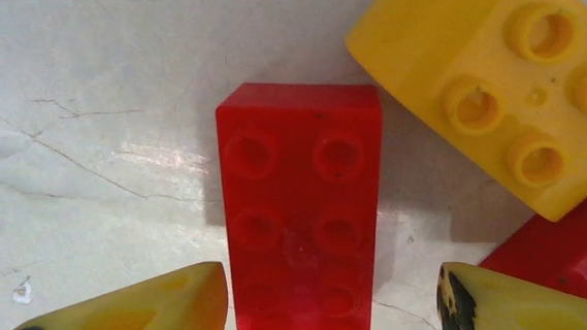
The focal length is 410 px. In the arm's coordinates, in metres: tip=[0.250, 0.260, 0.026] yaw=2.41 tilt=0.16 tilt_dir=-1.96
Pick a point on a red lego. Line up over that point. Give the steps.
Red lego: at (300, 211)
Going straight down, the gripper lands at: (331, 283)
Error right in the image ≈ -0.007 m
Error up in the image ≈ 0.021 m
Image right, in the arm's axes = (cos(yaw), sin(yaw)) = (cos(2.41), sin(2.41)) = (-0.744, 0.668)
Image up, in the arm's axes = (-sin(yaw), cos(yaw)) = (-0.668, -0.744)
Move = error right × image right + error up × image up = -0.007 × (-0.744, 0.668) + 0.021 × (-0.668, -0.744) = (-0.009, -0.020) m
Goal = tip + move = (0.250, 0.260) + (-0.009, -0.020) = (0.241, 0.240) m
Length of the move = √((-0.009)² + (-0.020)²) = 0.022 m
Lined up before moving (within 0.02 m)? 0.022 ≥ 0.02, so no
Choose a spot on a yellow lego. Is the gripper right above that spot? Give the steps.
Yellow lego: at (511, 119)
Going straight down, the gripper lands at: (331, 283)
Error right in the image ≈ 0.033 m
Error up in the image ≈ 0.041 m
Image right, in the arm's axes = (cos(yaw), sin(yaw)) = (cos(2.41), sin(2.41)) = (-0.744, 0.668)
Image up, in the arm's axes = (-sin(yaw), cos(yaw)) = (-0.668, -0.744)
Move = error right × image right + error up × image up = 0.033 × (-0.744, 0.668) + 0.041 × (-0.668, -0.744) = (-0.052, -0.008) m
Goal = tip + move = (0.250, 0.260) + (-0.052, -0.008) = (0.198, 0.252) m
Length of the move = √((-0.052)² + (-0.008)²) = 0.053 m
Lined up (within 0.02 m)? 0.053 ≥ 0.02, so no
